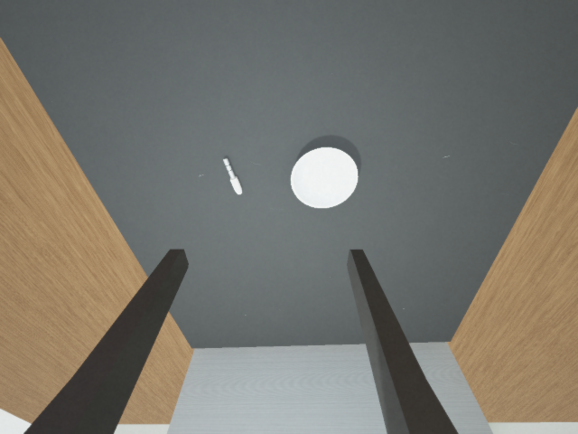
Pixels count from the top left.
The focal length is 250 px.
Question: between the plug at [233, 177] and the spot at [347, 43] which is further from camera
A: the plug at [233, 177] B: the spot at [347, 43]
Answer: A

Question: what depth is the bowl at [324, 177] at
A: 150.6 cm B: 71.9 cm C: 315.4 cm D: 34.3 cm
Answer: D

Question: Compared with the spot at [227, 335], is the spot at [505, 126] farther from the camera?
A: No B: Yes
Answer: A

